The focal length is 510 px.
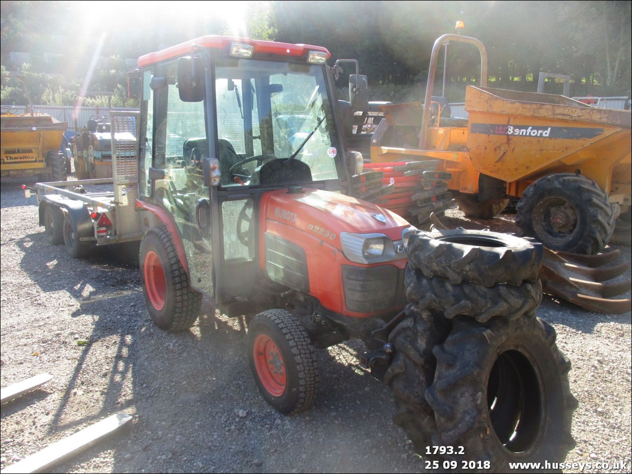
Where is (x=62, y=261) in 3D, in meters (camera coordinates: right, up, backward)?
(-3.55, -0.34, -7.16)

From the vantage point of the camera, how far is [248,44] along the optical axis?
353 centimetres

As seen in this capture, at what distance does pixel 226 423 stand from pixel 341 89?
23.5 m

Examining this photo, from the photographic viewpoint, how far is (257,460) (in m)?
2.95

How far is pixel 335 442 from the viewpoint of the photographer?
121 inches

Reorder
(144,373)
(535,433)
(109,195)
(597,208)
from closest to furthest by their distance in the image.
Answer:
(535,433) < (144,373) < (597,208) < (109,195)

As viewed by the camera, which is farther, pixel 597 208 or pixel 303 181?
pixel 597 208

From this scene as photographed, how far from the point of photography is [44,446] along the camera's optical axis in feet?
10.2

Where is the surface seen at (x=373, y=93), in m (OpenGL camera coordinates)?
(2.88, 7.21, -25.67)

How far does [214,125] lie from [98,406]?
2105 mm

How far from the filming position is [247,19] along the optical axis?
18.8 metres

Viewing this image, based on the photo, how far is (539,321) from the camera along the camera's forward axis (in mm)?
2764

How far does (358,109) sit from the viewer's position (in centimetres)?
412

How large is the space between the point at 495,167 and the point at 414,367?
556 centimetres

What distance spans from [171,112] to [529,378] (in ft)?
10.8

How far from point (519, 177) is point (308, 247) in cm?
506

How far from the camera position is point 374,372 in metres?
2.92

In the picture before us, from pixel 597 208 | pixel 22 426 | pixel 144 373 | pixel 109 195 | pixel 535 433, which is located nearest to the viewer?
pixel 535 433

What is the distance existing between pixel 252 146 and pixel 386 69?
24.0 metres

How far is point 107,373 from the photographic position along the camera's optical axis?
156 inches

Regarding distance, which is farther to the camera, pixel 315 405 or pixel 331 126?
pixel 331 126

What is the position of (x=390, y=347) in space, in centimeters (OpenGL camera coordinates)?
(41, -60, -277)

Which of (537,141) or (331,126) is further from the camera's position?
(537,141)
